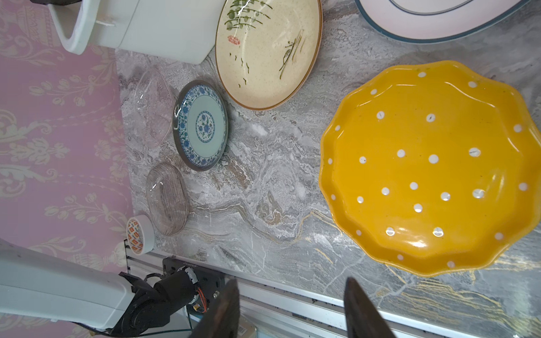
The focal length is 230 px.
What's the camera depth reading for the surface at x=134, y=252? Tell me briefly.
The surface at x=134, y=252 sits 611 millimetres from the camera.
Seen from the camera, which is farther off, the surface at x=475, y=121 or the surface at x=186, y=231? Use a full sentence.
Given the surface at x=475, y=121 and the surface at x=186, y=231, the farther one from the lens is the surface at x=186, y=231.
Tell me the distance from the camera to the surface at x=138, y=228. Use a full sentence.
The camera is separated from the surface at x=138, y=228 by 586 millimetres.
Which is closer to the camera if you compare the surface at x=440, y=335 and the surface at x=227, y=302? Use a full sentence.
Comparing the surface at x=440, y=335 with the surface at x=227, y=302, the nearer to the camera is the surface at x=227, y=302.
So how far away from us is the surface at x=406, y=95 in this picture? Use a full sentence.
In camera coordinates, the surface at x=406, y=95 has a depth of 221 millimetres.
